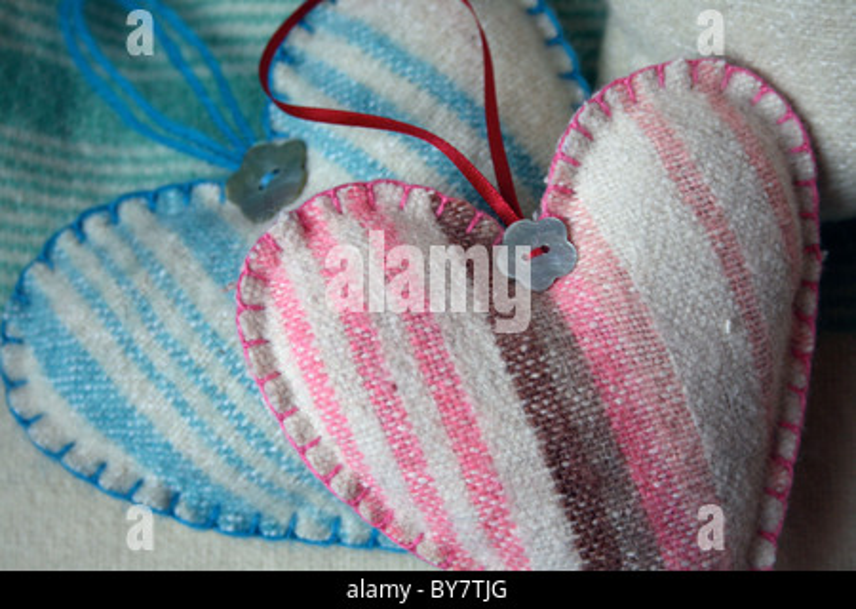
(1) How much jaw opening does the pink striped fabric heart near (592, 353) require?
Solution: about 9.3 cm
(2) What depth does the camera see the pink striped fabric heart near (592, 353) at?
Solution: about 20.5 cm
